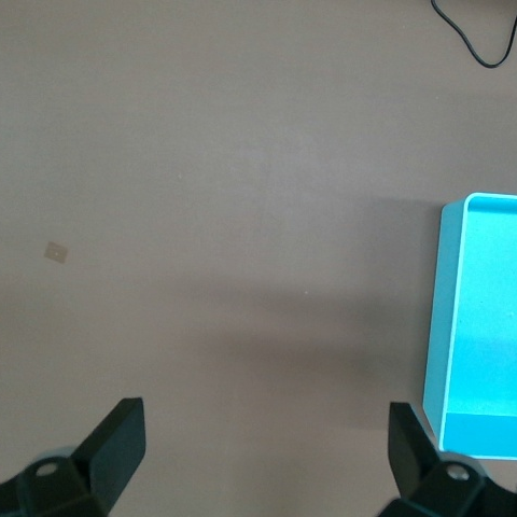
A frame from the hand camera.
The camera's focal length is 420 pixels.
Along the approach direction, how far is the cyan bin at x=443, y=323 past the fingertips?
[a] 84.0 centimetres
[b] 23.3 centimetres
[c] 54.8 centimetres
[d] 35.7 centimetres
d
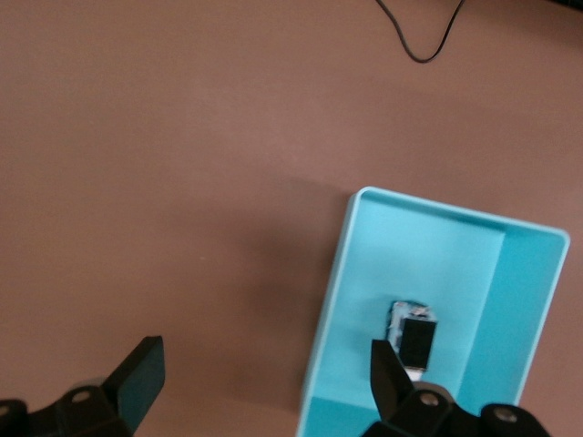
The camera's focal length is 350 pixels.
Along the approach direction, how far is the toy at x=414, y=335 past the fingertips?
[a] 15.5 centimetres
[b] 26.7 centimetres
b
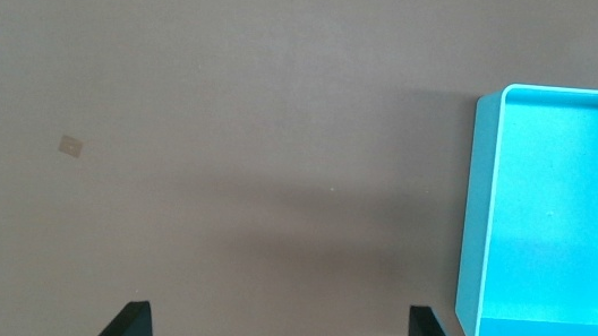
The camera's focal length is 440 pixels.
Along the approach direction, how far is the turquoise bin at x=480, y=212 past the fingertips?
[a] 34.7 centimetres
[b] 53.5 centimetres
a
